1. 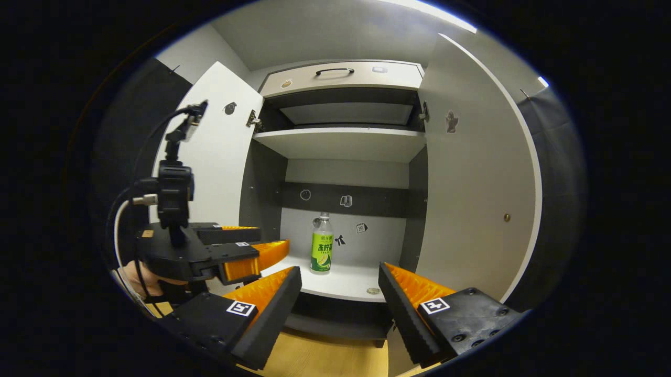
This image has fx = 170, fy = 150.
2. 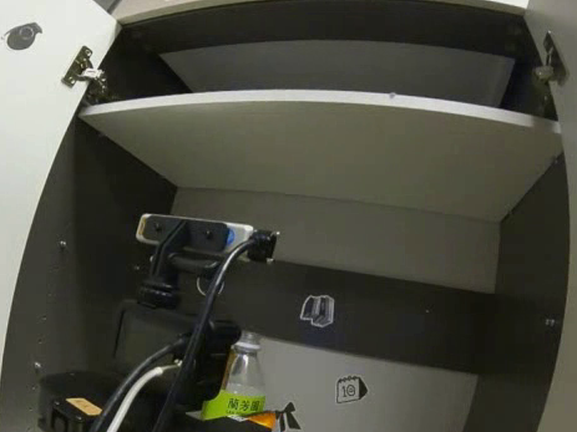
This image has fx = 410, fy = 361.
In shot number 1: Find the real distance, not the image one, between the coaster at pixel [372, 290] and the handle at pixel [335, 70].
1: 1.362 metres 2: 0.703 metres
2
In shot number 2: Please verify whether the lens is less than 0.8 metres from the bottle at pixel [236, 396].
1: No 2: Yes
2
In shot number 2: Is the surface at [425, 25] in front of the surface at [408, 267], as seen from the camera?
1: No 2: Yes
2
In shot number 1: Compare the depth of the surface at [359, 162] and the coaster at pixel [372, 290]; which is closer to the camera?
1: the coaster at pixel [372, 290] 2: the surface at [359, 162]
1
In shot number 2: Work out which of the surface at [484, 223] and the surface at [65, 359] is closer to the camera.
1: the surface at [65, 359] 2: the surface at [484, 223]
1
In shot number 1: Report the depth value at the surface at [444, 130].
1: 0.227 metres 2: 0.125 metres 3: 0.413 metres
1
